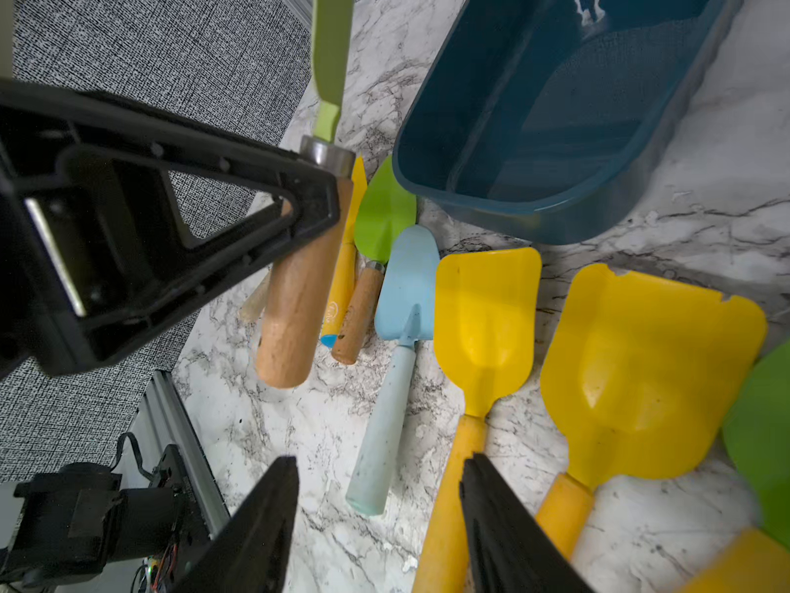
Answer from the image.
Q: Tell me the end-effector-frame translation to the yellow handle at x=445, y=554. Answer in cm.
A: 3 cm to the right; 11 cm down; 4 cm forward
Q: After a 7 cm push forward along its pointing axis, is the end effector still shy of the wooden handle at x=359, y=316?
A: yes
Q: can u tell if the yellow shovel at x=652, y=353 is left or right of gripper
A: right
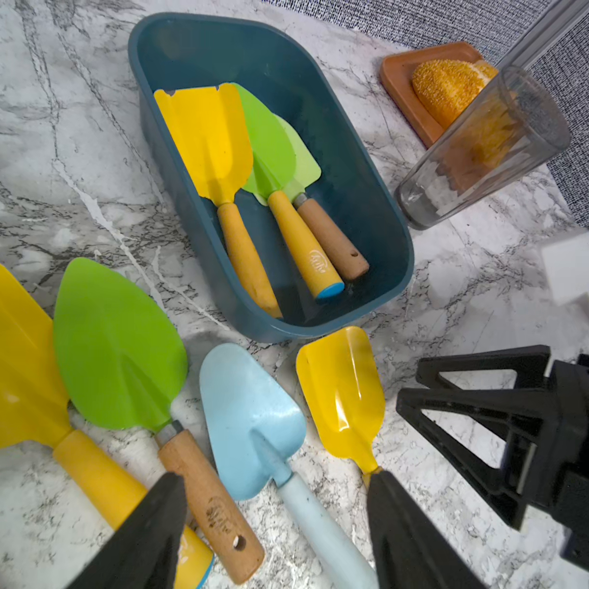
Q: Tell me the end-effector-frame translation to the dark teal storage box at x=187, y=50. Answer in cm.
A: 6 cm to the left; 13 cm up; 25 cm forward
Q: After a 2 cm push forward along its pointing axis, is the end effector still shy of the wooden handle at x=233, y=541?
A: yes
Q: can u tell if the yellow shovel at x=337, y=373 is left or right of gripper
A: right
